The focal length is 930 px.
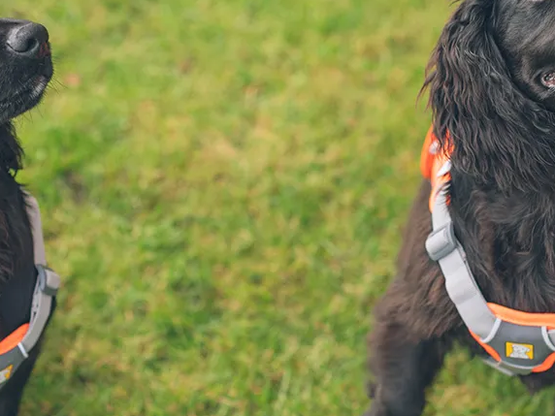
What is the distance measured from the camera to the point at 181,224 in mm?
4252

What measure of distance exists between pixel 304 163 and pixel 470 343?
1611 millimetres

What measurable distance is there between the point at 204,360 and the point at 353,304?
684 millimetres

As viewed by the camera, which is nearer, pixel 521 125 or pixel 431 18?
pixel 521 125

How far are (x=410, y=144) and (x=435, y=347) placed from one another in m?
1.58

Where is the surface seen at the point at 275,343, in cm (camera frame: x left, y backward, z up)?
(1, -385, -56)

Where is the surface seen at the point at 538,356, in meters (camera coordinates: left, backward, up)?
(-0.80, -2.88, -0.46)

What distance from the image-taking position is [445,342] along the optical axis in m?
3.11

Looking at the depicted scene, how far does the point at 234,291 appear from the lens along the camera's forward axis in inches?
157

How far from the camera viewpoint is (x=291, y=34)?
4.94 meters

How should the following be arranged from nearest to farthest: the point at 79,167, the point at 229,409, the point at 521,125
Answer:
the point at 521,125 < the point at 229,409 < the point at 79,167

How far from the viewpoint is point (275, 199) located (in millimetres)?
4303

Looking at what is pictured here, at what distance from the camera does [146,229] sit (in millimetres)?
4172

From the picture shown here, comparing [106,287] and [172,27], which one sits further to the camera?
[172,27]

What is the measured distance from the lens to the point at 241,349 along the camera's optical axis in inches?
151

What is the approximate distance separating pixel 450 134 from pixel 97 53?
8.46ft

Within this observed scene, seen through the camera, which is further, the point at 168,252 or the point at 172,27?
the point at 172,27

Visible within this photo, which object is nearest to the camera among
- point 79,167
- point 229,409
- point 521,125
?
point 521,125

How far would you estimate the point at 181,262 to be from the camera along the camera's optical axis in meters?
4.07

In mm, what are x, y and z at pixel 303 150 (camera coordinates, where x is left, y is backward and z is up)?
(-124, -4503, 278)

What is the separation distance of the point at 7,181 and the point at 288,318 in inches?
58.3

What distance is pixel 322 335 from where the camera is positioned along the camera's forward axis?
3.91 m

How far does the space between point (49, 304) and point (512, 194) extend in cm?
150
